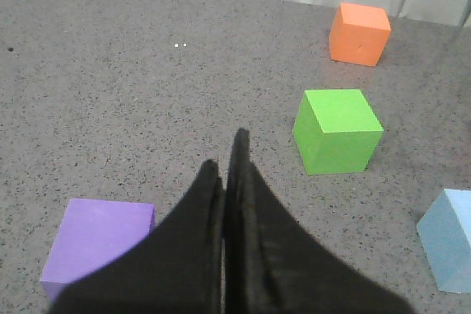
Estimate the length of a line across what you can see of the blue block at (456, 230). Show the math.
Real size ≈ 8.2 cm
Edge pixels: (456, 189), (456, 292)
Apparent size = 292 - 189 = 103 px
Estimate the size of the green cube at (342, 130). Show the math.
Real size ≈ 9.4 cm
Edge pixels: (293, 132), (383, 130)
Apparent size = √((383 - 293)² + (132 - 130)²) = 90 px
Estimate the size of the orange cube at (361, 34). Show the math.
Real size ≈ 7.8 cm
Edge pixels: (331, 29), (388, 39)
Apparent size = √((388 - 331)² + (39 - 29)²) = 58 px
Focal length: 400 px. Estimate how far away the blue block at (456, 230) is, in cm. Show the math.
Distance from the camera = focal length · real size / apparent size = 400 · 8.2 / 103 = 31.8 cm
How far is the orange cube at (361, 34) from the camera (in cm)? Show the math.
Distance from the camera = focal length · real size / apparent size = 400 · 7.8 / 58 = 53.8 cm
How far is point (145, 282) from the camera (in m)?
0.060
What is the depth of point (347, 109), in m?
0.393
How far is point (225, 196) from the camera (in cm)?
12.1
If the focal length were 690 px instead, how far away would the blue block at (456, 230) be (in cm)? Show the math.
Distance from the camera = focal length · real size / apparent size = 690 · 8.2 / 103 = 54.9 cm
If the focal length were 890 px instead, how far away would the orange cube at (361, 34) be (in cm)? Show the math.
Distance from the camera = focal length · real size / apparent size = 890 · 7.8 / 58 = 119.7 cm
